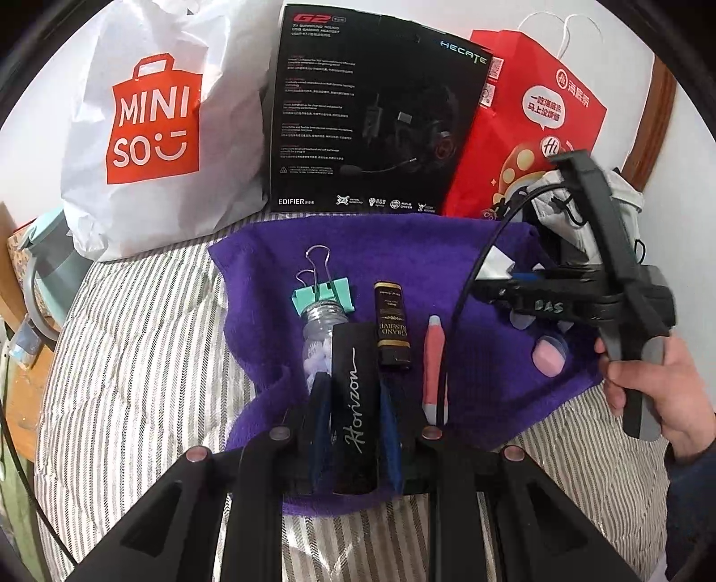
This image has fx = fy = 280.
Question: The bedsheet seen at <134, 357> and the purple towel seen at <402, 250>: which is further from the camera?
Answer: purple towel

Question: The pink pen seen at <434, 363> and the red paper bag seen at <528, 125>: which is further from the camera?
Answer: red paper bag

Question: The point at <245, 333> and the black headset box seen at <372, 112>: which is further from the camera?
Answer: black headset box seen at <372, 112>

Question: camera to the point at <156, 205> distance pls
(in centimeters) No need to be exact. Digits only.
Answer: 18

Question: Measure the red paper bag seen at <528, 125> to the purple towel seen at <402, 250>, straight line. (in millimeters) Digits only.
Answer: 219

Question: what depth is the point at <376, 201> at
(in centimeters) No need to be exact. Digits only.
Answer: 30

